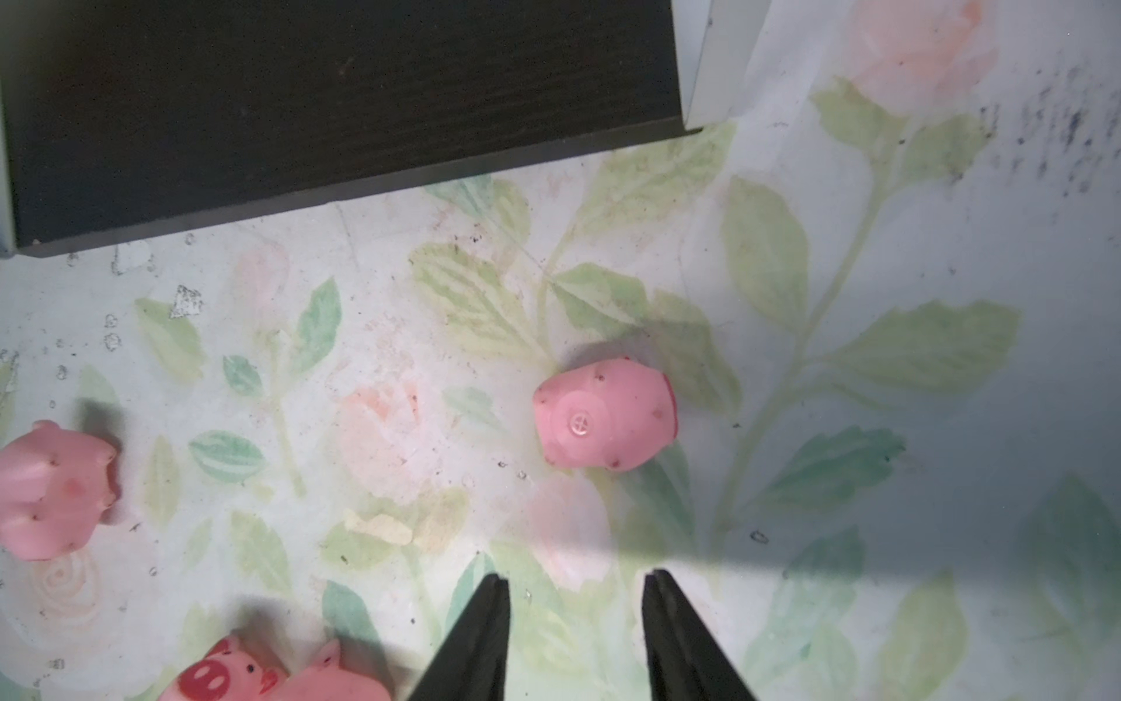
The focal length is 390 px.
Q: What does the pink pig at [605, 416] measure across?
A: Maybe 4.2 cm.
